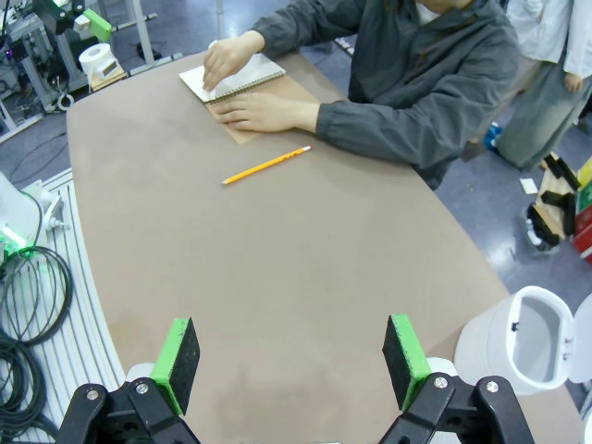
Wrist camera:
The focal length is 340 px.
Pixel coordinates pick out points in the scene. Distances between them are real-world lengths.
pixel (153, 18) → pixel (465, 272) length = 3434 millimetres.
pixel (459, 410) vs pixel (314, 72) closest = Pixel (459, 410).
distance pixel (289, 364) to pixel (38, 240) = 638 millimetres.
